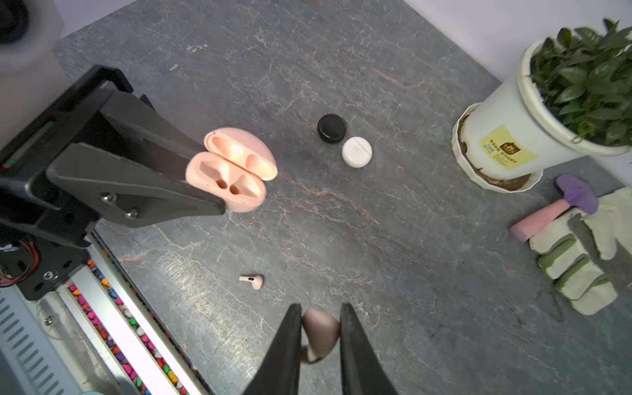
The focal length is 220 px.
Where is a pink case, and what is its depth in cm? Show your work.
Position in the image: (227, 171)
Edges: (217, 196), (254, 136)
Span in the image = √((254 - 217)² + (196 - 136)²) = 70 px
Real span ≈ 4.0 cm
Distance from the camera = focal length × real span / span in the image = 220 × 4.0 / 70 = 12.6 cm
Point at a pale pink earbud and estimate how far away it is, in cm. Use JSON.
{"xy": [251, 278], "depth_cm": 30.2}
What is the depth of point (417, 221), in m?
0.360
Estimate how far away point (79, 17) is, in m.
0.404
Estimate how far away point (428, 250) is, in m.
0.348
